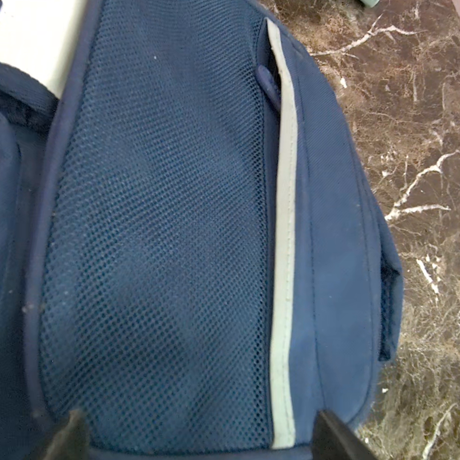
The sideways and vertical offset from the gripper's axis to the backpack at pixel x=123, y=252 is 2.6 cm to the left and 3.8 cm up.
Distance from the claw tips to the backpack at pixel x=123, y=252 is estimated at 5.7 cm.
